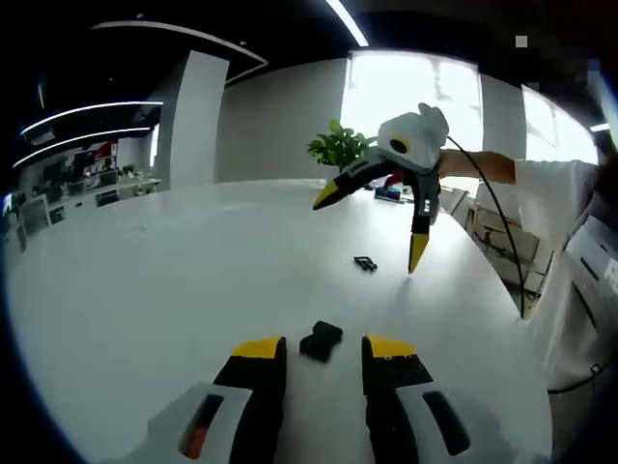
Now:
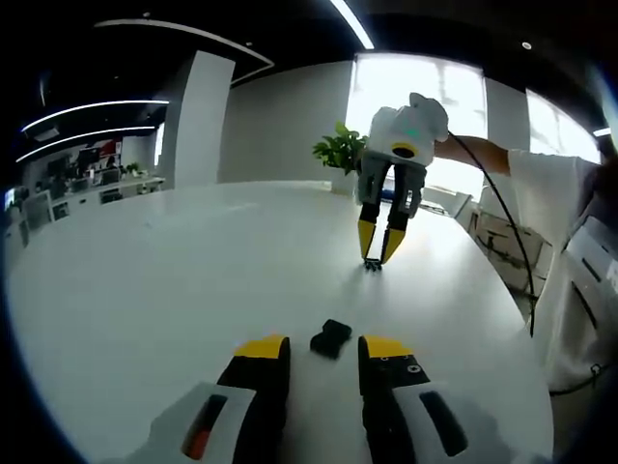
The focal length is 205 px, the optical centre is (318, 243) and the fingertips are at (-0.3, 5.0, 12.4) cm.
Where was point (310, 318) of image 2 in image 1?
[304, 319]
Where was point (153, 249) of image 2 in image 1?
[147, 251]
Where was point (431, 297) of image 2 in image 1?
[428, 294]
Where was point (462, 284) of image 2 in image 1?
[460, 280]
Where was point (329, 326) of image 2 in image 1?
[320, 327]
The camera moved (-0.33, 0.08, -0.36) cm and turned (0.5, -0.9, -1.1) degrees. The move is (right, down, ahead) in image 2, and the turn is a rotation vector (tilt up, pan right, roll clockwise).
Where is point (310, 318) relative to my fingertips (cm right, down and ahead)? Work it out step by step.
Match in image 1: (304, 319)
Lens distortion: small
Corrected for the turn = (304, 319) rotated by (-0.5, 0.9, 1.1) degrees = (306, 321)
Disparity in x = 306 - 310 = -4 px, too small to triangulate
Depth by eye ≈ 15.2 cm
Right of the camera ≈ -0.6 cm
Down from the camera ≈ 5.8 cm
Offset = (right, down, depth) - fingertips = (-0.6, 5.8, 15.2) - (-0.3, 5.0, 12.4) = (-0.3, 0.8, 2.8) cm
Between the fingers? no
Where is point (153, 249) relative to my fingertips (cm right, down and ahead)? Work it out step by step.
Match in image 1: (147, 251)
Lens distortion: too large to triangulate
Depth by eye ≈ 21.0 cm
Right of the camera ≈ -22.3 cm
Down from the camera ≈ 0.9 cm
Offset = (right, down, depth) - fingertips = (-22.3, 0.9, 21.0) - (-0.3, 5.0, 12.4) = (-22.0, -4.1, 8.6) cm
Between the fingers? no
